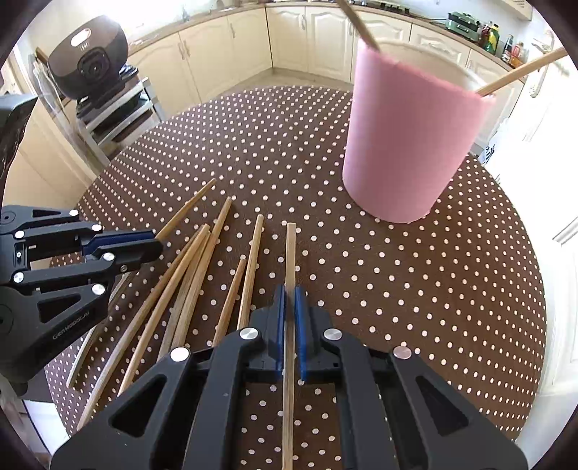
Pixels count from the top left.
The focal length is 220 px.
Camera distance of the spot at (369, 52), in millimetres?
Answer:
Around 75 mm.
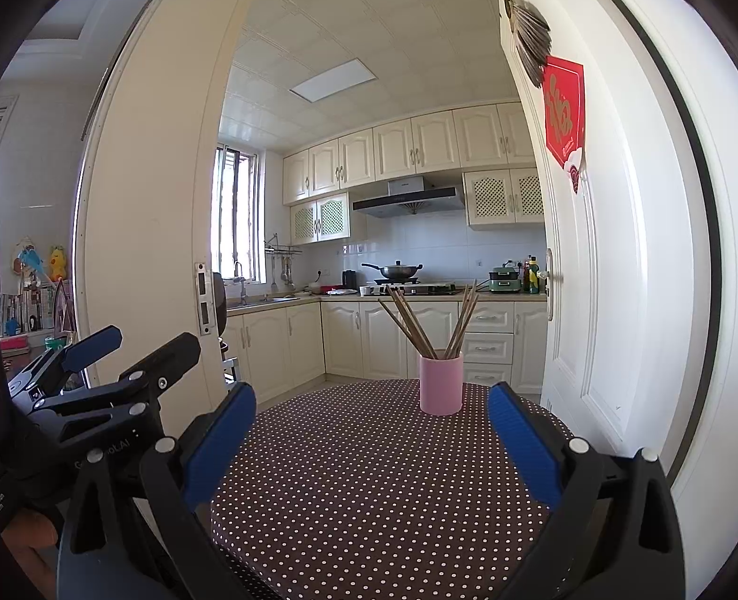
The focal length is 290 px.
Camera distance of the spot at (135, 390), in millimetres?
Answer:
Around 75 mm.
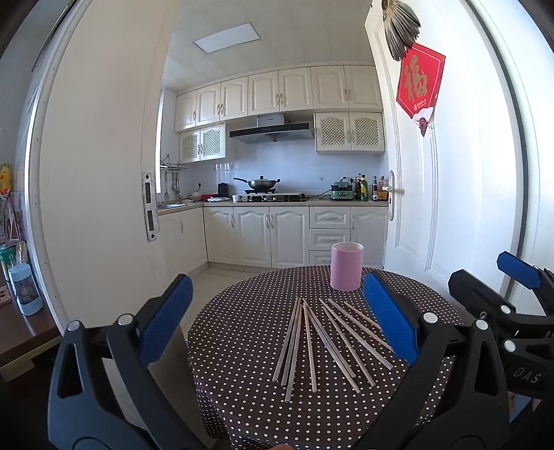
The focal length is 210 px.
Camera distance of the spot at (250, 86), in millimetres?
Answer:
Around 2231 mm.
